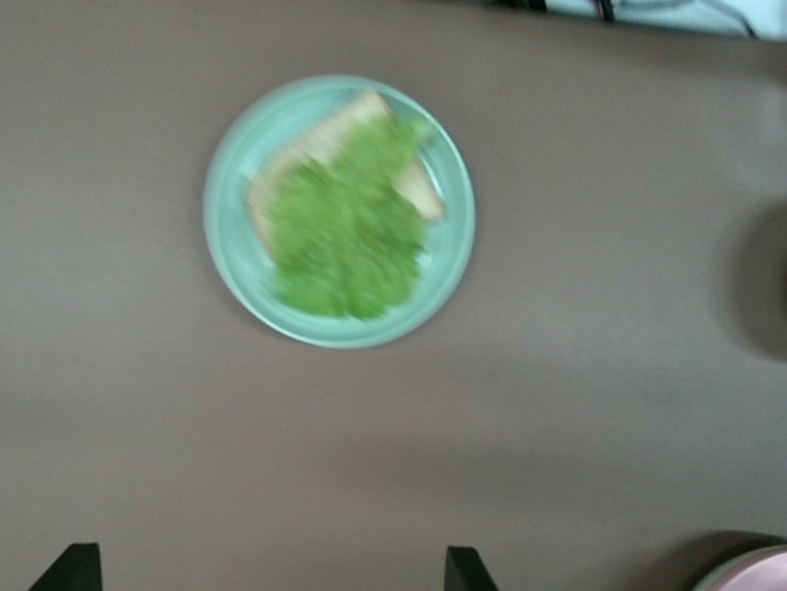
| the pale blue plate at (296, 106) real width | 20.3 centimeters |
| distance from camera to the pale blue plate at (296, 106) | 44.0 centimeters |
